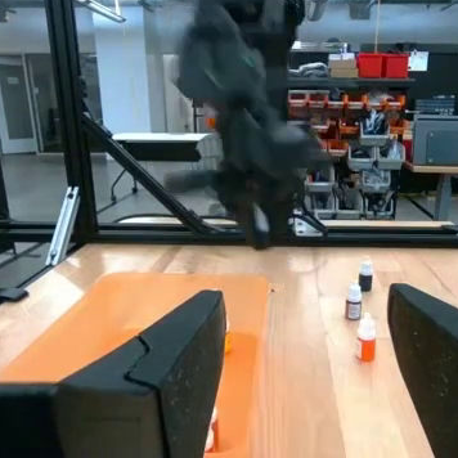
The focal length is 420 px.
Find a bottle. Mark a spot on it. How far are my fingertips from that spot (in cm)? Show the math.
Where the fingertips would meet: at (308, 299), depth ≈ 10.9 cm
Bottle: at (367, 331), depth ≈ 42.8 cm
Ahead = object depth - fingertip depth = 42.8 - 10.9 = 31.9 cm
Right of the fingertips ≈ 9.1 cm
Down from the fingertips ≈ 8.8 cm
Distance = √(ahead² + right² + down²) = √(31.9² + 9.1² + 8.8²) = 34.3 cm
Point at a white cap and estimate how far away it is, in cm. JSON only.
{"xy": [353, 296], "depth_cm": 50.8}
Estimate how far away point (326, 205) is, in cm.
240.7
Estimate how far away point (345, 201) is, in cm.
240.8
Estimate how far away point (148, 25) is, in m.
4.591
